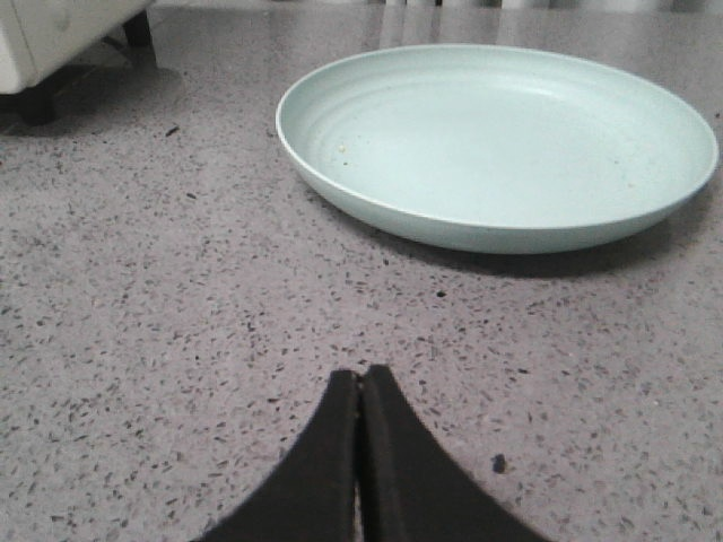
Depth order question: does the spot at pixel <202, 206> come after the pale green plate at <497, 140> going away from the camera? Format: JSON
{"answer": false}
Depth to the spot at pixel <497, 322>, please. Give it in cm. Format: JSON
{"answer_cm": 19.3}
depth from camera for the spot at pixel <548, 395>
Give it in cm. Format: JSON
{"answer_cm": 16.8}
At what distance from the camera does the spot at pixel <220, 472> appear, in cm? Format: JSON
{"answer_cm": 14.8}
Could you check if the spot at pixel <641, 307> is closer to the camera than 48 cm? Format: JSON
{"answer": true}
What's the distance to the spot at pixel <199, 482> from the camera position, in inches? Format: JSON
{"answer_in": 5.7}
